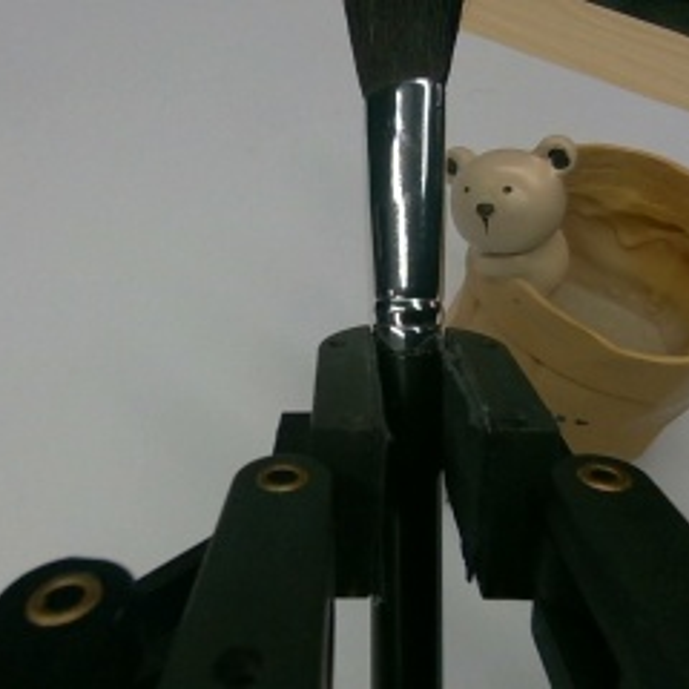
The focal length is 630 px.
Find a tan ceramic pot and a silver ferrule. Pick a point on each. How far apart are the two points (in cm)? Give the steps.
Tan ceramic pot: at (661, 305), depth ≈ 21.0 cm
Silver ferrule: at (403, 116), depth ≈ 8.7 cm
Difference in the image plane ≈ 9.8 cm
Depth difference = 21.0 − 8.7 = 12.3 cm
Straight-line distance = √(difference in the image plane² + depth difference²) = √(9.8² + 12.3²) = 15.7 cm
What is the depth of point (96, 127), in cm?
32.1
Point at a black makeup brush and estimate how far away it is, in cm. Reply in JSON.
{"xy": [403, 30], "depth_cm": 8.6}
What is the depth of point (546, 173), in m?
0.14
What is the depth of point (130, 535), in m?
0.21
